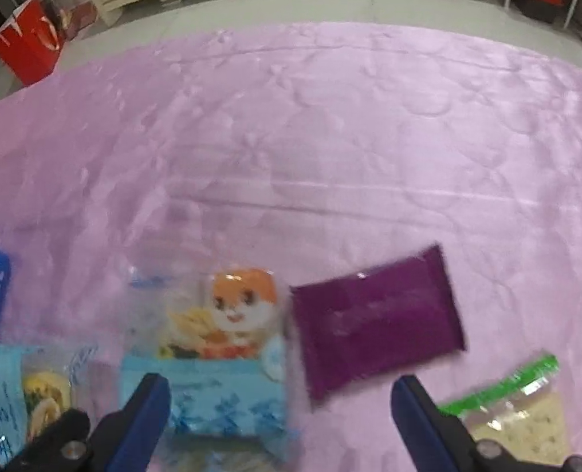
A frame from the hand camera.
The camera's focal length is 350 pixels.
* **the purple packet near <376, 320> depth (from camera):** 154 mm.
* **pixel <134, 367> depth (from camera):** 133 mm.
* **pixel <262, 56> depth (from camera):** 261 mm.
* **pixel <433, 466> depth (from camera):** 70 mm.
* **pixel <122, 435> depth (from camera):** 72 mm.
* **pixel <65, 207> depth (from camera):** 226 mm.
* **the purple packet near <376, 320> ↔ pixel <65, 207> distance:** 230 mm.
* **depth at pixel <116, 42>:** 1187 mm.
